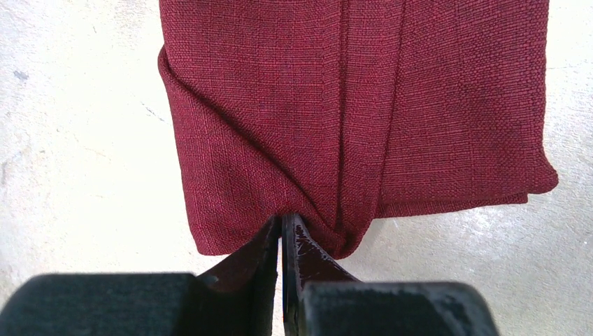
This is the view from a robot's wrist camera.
Q1. With a tolerance of 3 cm, is the gripper pointed at the cloth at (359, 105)?
A1. no

Q2. What depth does the camera see the cloth at? Reply in plain English.
A2. 13 cm or so.

